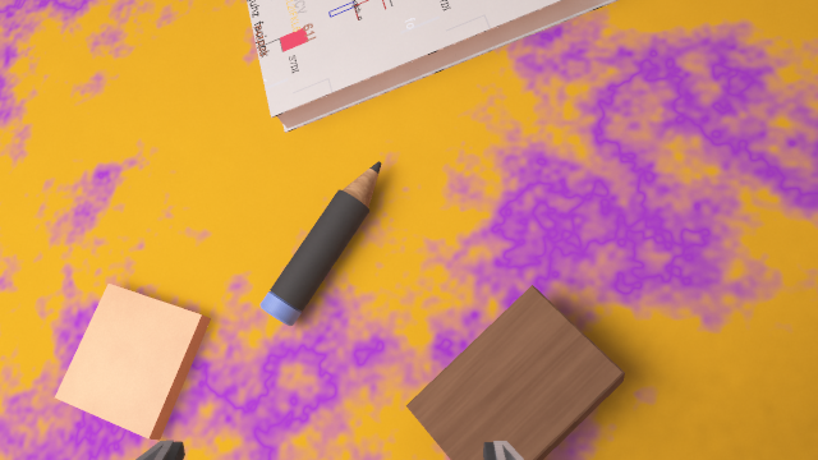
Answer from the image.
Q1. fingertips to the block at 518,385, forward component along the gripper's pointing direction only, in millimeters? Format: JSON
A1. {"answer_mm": 87}

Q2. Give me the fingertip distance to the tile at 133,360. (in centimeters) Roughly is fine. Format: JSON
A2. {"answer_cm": 21}

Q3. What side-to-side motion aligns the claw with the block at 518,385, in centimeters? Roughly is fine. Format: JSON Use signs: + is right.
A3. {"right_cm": 6}

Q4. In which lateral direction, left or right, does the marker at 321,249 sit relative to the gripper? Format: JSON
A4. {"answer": "left"}

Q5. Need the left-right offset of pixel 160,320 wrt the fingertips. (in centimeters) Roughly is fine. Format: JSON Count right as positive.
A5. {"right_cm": -11}

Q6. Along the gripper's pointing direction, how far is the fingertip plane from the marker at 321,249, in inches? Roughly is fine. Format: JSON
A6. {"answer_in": 6}

